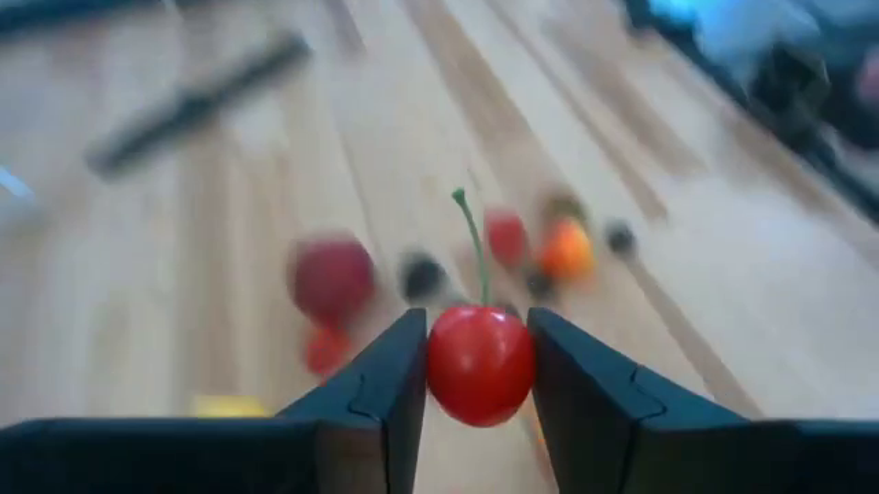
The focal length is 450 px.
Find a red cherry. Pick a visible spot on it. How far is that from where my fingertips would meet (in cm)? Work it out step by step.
Where the fingertips would meet: pixel (483, 328), depth ≈ 11.0 cm
Red cherry: pixel (480, 362), depth ≈ 8.5 cm
Ahead = object depth - fingertip depth = 8.5 - 11.0 = -2.5 cm
Right of the fingertips ≈ -0.3 cm
Down from the fingertips ≈ 0.2 cm
Straight-line distance = √(ahead² + right² + down²) = √((-2.5)² + (-0.3)² + 0.2²) = 2.5 cm
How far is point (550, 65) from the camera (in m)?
0.360
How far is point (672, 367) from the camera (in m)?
0.218
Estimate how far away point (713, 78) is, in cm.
33.2
